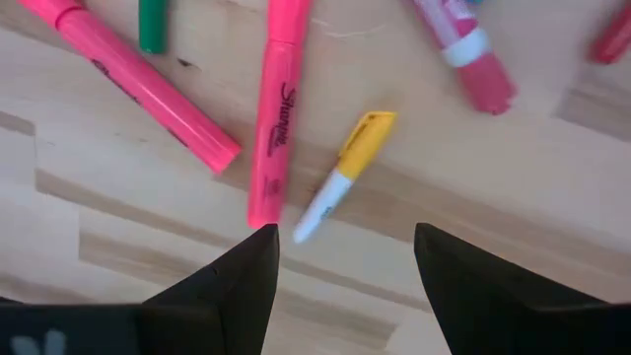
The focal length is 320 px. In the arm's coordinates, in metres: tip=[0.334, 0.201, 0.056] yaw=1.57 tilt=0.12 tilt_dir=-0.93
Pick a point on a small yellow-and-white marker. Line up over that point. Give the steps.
Small yellow-and-white marker: pixel (345, 176)
Going straight down, the gripper lands at: (348, 171)
Gap right in the image ≈ -0.002 m
Gap up in the image ≈ -0.003 m
Image right, in the arm's axes = (cos(yaw), sin(yaw)) = (cos(1.57), sin(1.57)) = (0.001, 1.000)
Image up, in the arm's axes = (-sin(yaw), cos(yaw)) = (-1.000, 0.001)
Move = gap right × image right + gap up × image up = -0.002 × (0.001, 1.000) + (-0.003) × (-1.000, 0.001) = (0.003, -0.002) m
New position = tip + move = (0.334, 0.201) + (0.003, -0.002) = (0.337, 0.199) m
Length of the move = √(0.003² + (-0.002)²) = 0.004 m
Lined up before the move (within 0.02 m)? 0.004 < 0.02, so yes
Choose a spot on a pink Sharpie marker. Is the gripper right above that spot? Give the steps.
Pink Sharpie marker: pixel (274, 118)
Going straight down, the gripper lands at: (348, 171)
Gap right in the image ≈ -0.035 m
Gap up in the image ≈ 0.026 m
Image right, in the arm's axes = (cos(yaw), sin(yaw)) = (cos(1.57), sin(1.57)) = (0.001, 1.000)
Image up, in the arm's axes = (-sin(yaw), cos(yaw)) = (-1.000, 0.001)
Move = gap right × image right + gap up × image up = -0.035 × (0.001, 1.000) + 0.026 × (-1.000, 0.001) = (-0.026, -0.035) m
New position = tip + move = (0.334, 0.201) + (-0.026, -0.035) = (0.308, 0.166) m
Length of the move = √((-0.026)² + (-0.035)²) = 0.044 m
Lined up (within 0.02 m)? 0.044 ≥ 0.02, so no
